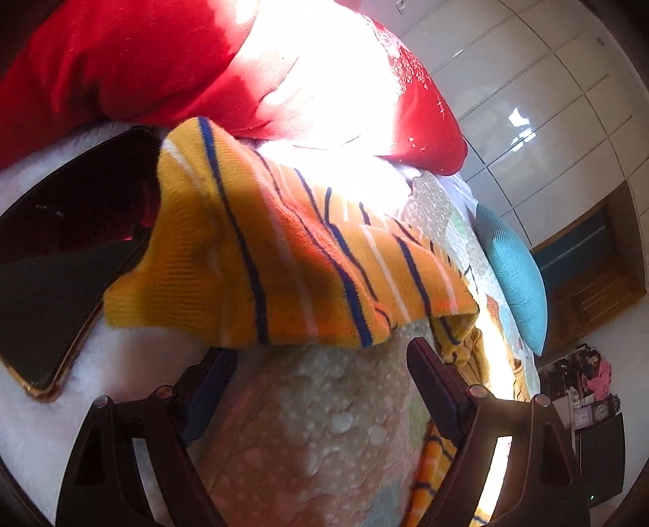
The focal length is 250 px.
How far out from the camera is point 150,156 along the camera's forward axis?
0.367 feet

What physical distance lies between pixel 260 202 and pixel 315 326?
0.06 meters

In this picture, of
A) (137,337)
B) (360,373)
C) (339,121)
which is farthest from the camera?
(339,121)

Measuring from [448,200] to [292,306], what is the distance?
0.55 m

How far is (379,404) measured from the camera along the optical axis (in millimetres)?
138

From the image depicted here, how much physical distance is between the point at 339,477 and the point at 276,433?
4.4 cm

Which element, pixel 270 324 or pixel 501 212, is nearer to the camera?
pixel 270 324

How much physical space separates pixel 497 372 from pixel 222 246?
40.8cm

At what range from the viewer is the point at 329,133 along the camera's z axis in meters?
0.20

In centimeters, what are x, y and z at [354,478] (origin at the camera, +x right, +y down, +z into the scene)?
(1.7, 11.2, 9.8)

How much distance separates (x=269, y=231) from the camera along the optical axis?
9.8 centimetres

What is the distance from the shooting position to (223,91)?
0.10 m

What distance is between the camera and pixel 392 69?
0.571 feet

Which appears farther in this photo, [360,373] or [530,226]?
[530,226]

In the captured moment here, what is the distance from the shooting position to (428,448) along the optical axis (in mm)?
141

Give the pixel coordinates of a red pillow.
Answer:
(162, 61)

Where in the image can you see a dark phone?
(61, 264)

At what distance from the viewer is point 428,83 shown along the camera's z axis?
23.3 centimetres

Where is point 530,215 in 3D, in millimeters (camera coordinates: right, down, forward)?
(1773, -468, 1533)
